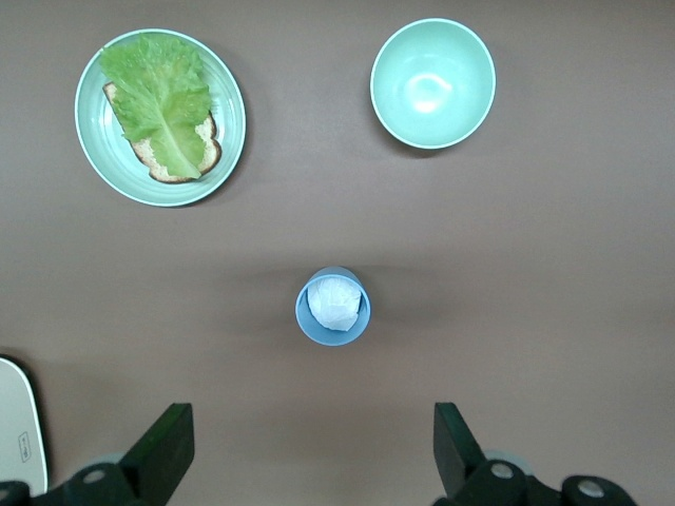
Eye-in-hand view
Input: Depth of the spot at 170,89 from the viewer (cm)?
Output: 45.8
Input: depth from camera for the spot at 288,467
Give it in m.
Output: 0.582
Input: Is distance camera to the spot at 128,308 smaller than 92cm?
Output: Yes
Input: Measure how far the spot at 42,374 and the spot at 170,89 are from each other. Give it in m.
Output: 0.426
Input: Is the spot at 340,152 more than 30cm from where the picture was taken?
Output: Yes
